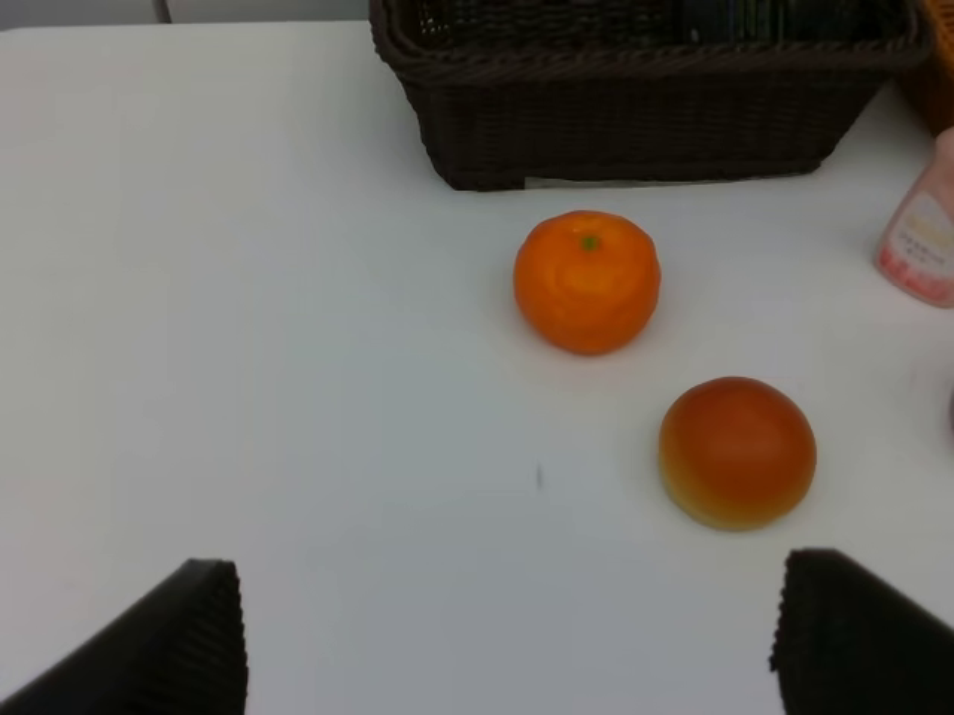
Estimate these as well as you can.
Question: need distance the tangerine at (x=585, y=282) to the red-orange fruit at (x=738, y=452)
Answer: Around 0.106 meters.

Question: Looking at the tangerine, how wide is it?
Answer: Maybe 0.068 meters.

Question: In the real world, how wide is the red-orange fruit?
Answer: Close to 0.061 meters.

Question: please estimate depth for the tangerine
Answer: Roughly 0.411 meters.

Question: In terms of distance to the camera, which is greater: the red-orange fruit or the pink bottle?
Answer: The pink bottle.

